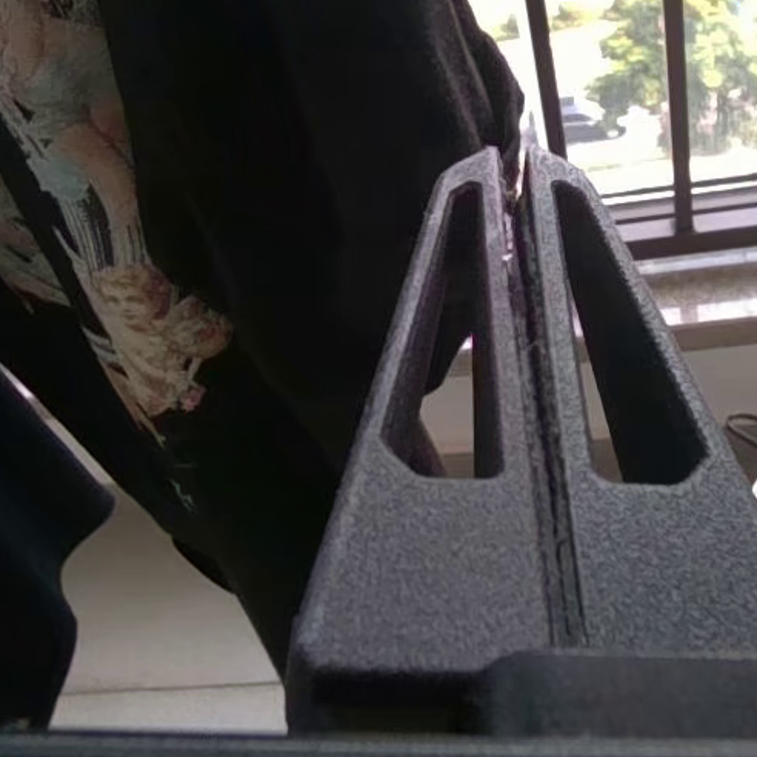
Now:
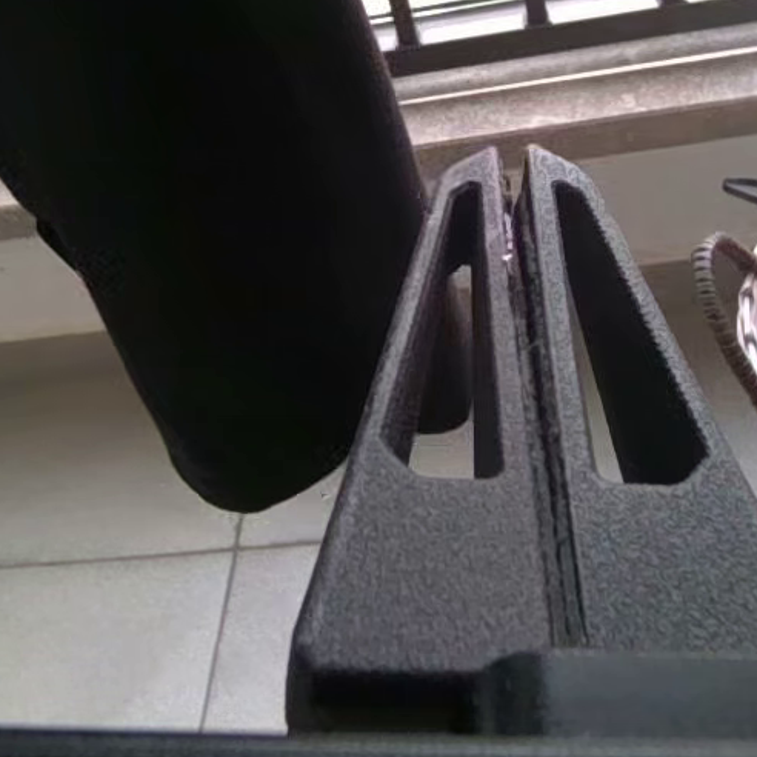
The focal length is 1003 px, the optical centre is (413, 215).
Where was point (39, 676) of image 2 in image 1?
out of view
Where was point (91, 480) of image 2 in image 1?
[185, 610]
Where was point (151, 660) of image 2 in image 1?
out of view
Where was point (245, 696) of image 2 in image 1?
out of view
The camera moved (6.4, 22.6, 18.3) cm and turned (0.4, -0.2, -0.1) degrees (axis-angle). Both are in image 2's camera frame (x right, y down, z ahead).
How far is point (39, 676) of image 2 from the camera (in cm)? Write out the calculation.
Match in image 1: out of view, so can't triangulate
Depth by eye ≈ 95.0 cm
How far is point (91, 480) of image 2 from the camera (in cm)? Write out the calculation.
Match in image 1: (185, 610)
Lens distortion: small
With the camera's turn undone = (185, 610) rotated by (-0.4, 0.2, 0.1) degrees = (187, 617)
Parallax in y = 617 − 480 = 137 px
Pixels from centre = 617 − 215 = 402 px
Depth = (focal length × move down − pixels from centre × move ahead) / parallax = (1003 × 22.6 − 402 × 18.3) / 137 = (22667.8 − 7356.6) / 137 = 15311.2 / 137 = 111.8 cm
